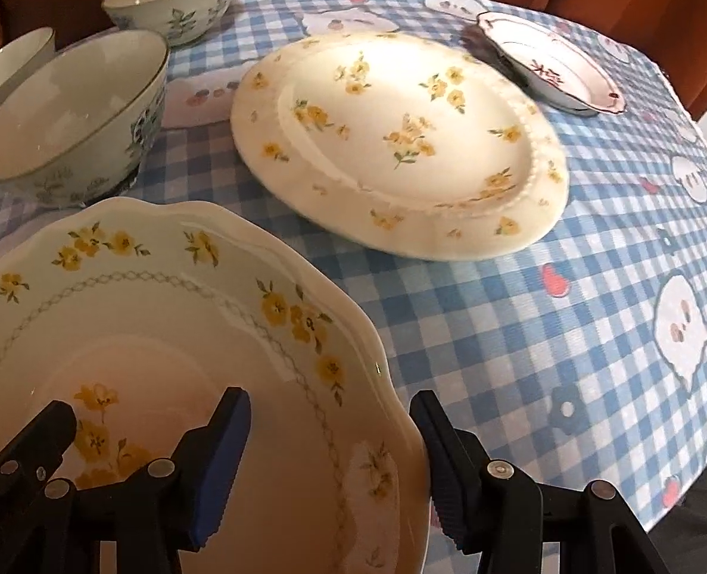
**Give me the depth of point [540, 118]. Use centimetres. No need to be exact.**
21

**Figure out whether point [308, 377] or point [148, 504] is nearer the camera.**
point [148, 504]

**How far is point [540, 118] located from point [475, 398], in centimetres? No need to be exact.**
19

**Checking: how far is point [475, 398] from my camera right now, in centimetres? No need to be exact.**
16

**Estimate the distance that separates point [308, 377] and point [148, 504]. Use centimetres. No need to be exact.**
6

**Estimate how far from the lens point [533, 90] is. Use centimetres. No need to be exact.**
28

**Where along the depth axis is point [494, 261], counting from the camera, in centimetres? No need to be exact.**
19

